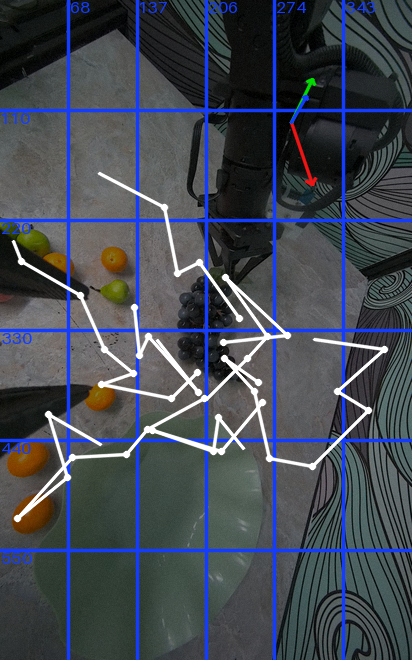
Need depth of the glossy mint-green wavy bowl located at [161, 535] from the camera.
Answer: The distance from the camera to the glossy mint-green wavy bowl located at [161, 535] comes out to 0.297 meters.
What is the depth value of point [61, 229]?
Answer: From the viewpoint of this photo, point [61, 229] is 0.308 meters away.
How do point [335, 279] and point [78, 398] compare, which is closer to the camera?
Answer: Looking at point [335, 279] and point [78, 398], the camera sits closer to point [78, 398].
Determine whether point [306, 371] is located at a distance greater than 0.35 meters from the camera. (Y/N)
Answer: Y.
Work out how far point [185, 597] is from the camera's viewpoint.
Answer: From the viewpoint of this photo, point [185, 597] is 0.256 meters away.
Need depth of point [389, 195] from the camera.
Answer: Looking through the camera, point [389, 195] is about 0.499 meters away.
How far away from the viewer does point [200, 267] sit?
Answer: In camera coordinates, point [200, 267] has a depth of 0.394 meters.
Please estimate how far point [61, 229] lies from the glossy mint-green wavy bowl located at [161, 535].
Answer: The real-world distance between point [61, 229] and the glossy mint-green wavy bowl located at [161, 535] is approximately 0.417 meters.
